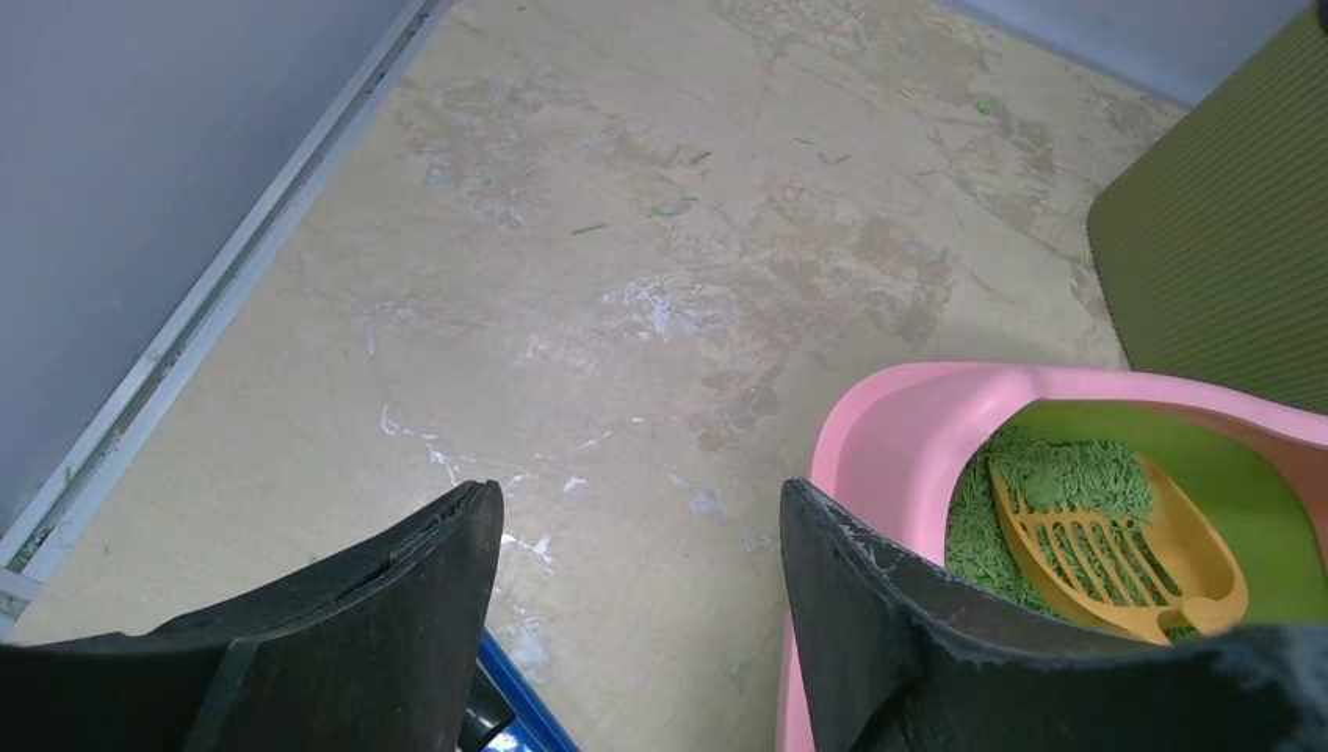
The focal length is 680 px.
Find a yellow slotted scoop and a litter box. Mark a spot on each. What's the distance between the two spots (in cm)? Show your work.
Yellow slotted scoop: at (1136, 578), depth ≈ 34.3 cm
Litter box: at (1237, 445), depth ≈ 34.5 cm
Offset in the image plane ≈ 8.7 cm
Depth offset = 34.5 − 34.3 = 0.2 cm
Total distance = √(offset in the image plane² + depth offset²) = √(8.7² + 0.2²) = 8.7 cm
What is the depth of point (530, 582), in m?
0.35
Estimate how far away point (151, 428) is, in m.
0.35
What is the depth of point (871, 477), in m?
0.28
